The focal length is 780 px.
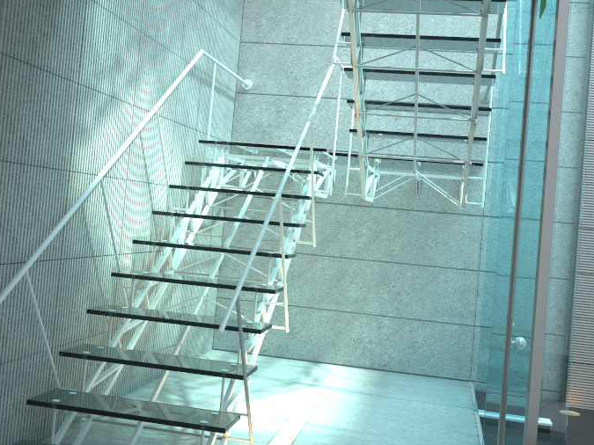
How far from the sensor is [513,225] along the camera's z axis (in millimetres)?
3127

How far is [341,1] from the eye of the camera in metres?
3.98

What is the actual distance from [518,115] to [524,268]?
3.15ft

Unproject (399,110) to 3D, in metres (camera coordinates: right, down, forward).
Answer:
(0.62, -0.68, 4.71)

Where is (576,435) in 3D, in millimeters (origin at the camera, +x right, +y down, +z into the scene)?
(1663, 1265, 4718)

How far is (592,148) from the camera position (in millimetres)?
5461

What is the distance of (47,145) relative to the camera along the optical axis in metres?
3.32

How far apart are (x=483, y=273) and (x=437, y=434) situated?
120cm

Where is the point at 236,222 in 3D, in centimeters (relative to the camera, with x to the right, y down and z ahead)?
(-35, 0, 449)

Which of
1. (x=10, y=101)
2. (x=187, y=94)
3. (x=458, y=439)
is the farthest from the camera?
(x=187, y=94)

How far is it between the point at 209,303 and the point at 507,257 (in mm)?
3085

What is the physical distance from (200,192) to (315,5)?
6.77ft

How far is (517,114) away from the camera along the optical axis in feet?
10.9

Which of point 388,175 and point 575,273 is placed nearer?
point 575,273

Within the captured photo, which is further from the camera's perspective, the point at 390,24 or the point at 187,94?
the point at 390,24

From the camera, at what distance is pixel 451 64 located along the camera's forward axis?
5800 millimetres

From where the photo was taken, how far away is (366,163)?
4946mm

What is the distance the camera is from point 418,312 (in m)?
5.84

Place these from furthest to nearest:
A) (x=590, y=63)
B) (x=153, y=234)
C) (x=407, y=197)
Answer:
(x=407, y=197), (x=153, y=234), (x=590, y=63)

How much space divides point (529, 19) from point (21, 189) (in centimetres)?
217

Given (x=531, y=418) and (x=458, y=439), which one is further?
(x=458, y=439)

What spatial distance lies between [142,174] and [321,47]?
7.20 feet

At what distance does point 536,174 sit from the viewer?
7.94 ft
